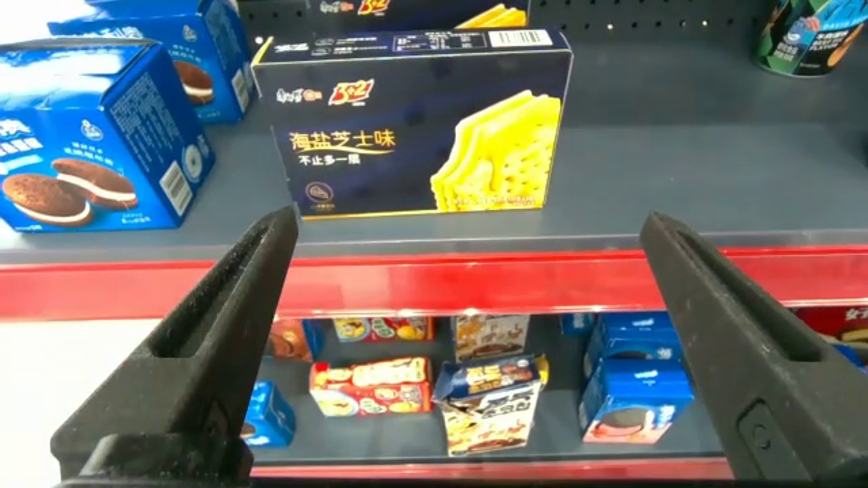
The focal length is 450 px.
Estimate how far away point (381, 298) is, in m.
0.291
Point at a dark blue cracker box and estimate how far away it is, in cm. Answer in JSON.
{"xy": [422, 129], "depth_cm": 25.1}
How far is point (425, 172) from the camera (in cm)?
27.3
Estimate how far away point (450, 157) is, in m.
0.265
